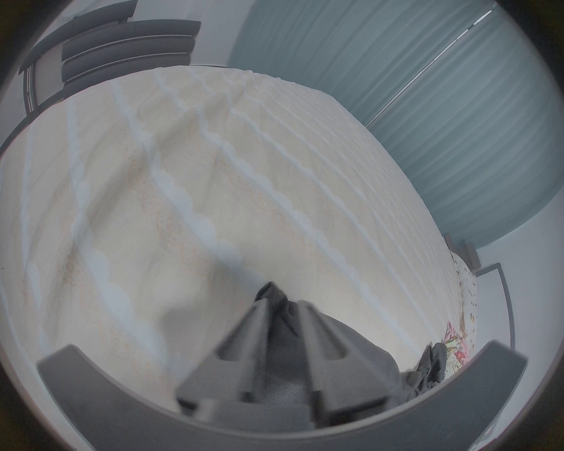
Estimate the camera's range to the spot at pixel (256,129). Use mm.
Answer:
Approximately 191 millimetres
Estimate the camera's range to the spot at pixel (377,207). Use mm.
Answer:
Approximately 270 millimetres
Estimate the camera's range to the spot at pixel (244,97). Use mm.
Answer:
Approximately 225 millimetres
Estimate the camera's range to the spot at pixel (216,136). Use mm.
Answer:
Approximately 149 millimetres
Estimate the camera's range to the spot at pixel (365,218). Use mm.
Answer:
Approximately 223 millimetres
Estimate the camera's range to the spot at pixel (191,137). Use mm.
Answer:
Approximately 131 millimetres
